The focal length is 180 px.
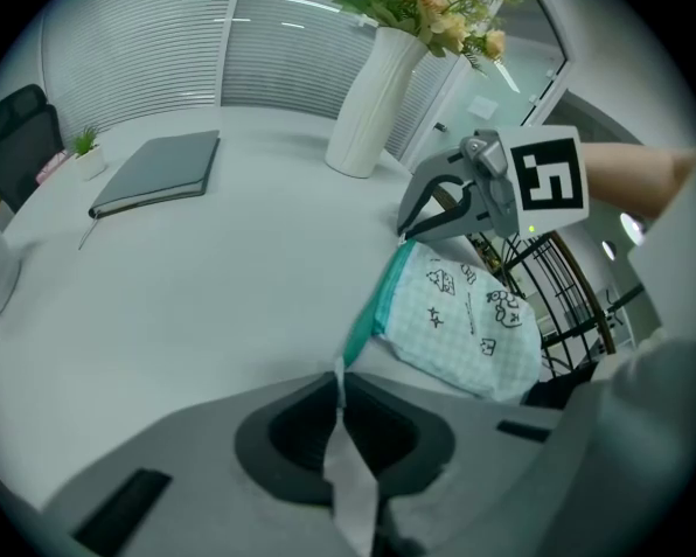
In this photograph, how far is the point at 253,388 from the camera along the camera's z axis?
0.084 m

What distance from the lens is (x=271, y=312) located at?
0.114 meters

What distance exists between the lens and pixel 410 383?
11.9 centimetres

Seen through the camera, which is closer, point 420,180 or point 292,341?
point 292,341

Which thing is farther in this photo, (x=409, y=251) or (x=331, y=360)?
(x=409, y=251)

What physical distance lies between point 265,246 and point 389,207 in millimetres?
196

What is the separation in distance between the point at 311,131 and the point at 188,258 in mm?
473

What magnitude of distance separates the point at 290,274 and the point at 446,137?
2.448 meters

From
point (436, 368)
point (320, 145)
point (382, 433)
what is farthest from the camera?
point (320, 145)

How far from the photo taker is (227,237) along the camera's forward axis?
0.133 metres

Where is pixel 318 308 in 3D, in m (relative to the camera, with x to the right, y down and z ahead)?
(-0.022, 0.023, 0.128)

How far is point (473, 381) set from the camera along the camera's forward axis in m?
0.114

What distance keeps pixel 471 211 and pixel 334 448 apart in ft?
0.752

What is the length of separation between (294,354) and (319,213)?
151 millimetres

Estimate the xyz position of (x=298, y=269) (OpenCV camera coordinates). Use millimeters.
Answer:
(-41, -8, 141)

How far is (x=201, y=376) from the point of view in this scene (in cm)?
7.5

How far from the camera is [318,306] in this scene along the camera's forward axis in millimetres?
129

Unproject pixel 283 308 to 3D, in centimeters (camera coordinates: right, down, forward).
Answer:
(-4.6, 2.1, 11.8)

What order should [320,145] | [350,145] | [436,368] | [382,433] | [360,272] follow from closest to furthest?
[382,433] < [436,368] < [360,272] < [350,145] < [320,145]

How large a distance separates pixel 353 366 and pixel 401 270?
91mm

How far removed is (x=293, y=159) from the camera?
255mm

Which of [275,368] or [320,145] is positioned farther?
[320,145]

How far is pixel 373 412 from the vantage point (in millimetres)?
66
